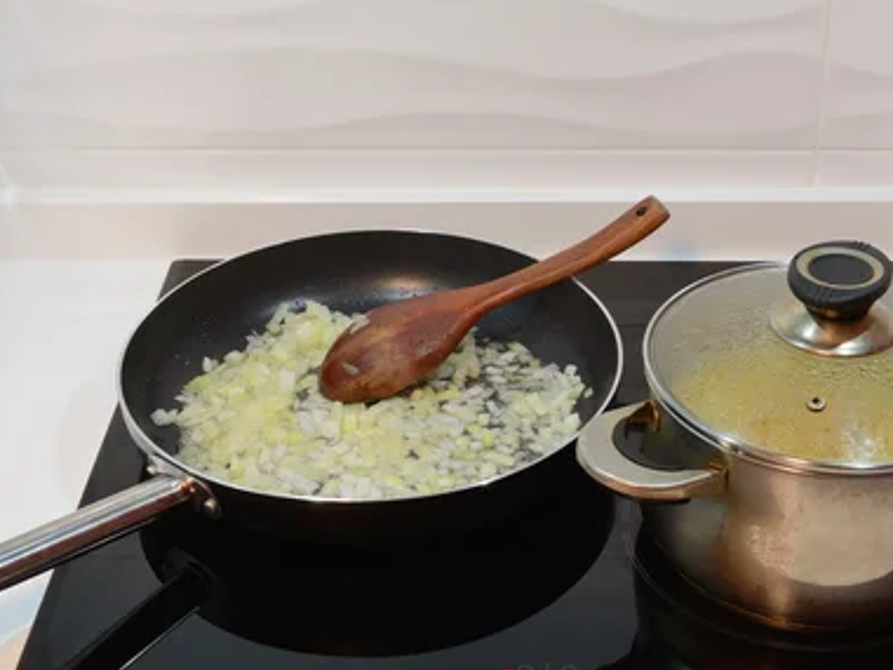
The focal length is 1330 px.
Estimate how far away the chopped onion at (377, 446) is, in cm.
97.2
